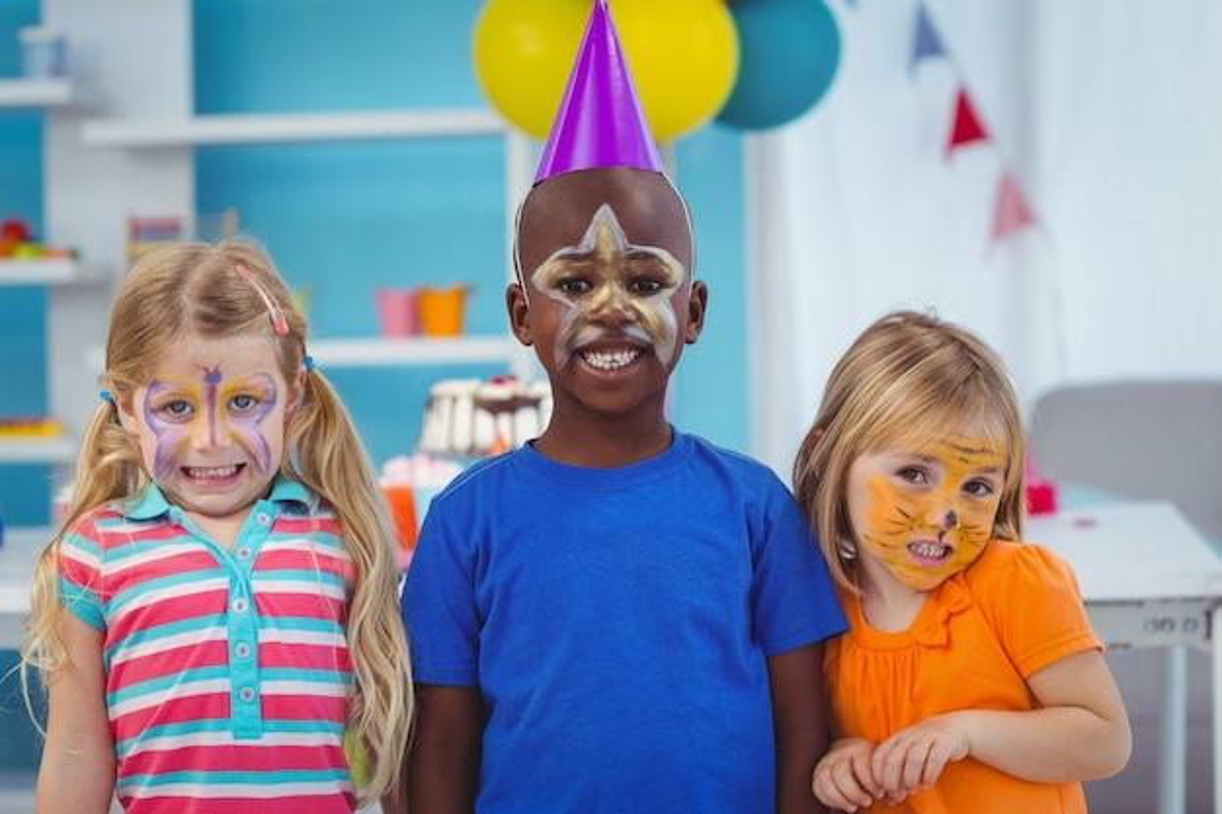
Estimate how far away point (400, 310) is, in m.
3.45
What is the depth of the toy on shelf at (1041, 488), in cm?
207.8
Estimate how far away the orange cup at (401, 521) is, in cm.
174.2
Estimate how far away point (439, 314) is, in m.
3.41
